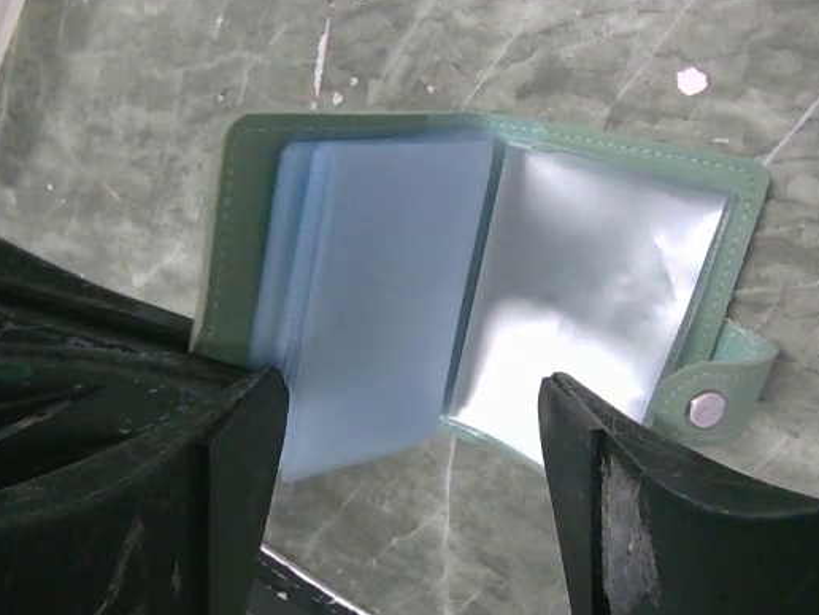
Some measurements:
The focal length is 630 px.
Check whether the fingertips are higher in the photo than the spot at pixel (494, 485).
Yes.
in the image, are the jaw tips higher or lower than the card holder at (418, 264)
In the image, the jaw tips appear lower than the card holder at (418, 264).
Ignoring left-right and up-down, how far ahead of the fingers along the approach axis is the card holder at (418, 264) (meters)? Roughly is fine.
Looks like 0.03 m.
